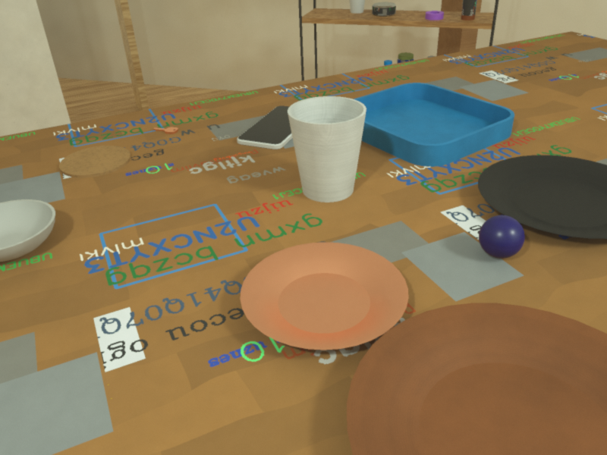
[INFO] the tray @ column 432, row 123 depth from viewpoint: 0.834 metres
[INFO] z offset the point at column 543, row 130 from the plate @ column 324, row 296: 0.309 metres
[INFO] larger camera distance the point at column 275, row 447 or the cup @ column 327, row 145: The cup @ column 327, row 145
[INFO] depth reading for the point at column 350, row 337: 0.438 metres
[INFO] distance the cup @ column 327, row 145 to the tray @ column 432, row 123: 0.300 metres
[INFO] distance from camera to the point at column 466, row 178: 0.687 metres
